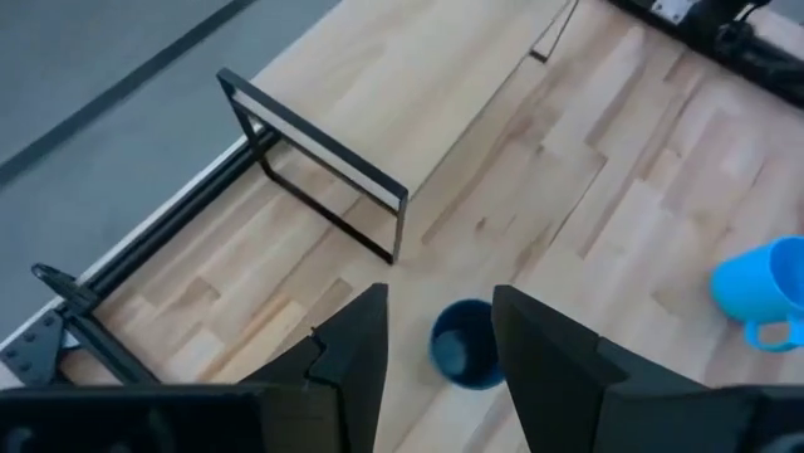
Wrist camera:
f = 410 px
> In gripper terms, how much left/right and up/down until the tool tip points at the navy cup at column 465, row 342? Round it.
Centering the claw on the navy cup at column 465, row 342 means moving it 0.06 m to the right and 0.22 m down.
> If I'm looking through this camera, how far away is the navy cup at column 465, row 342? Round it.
The distance from the camera to the navy cup at column 465, row 342 is 0.45 m.
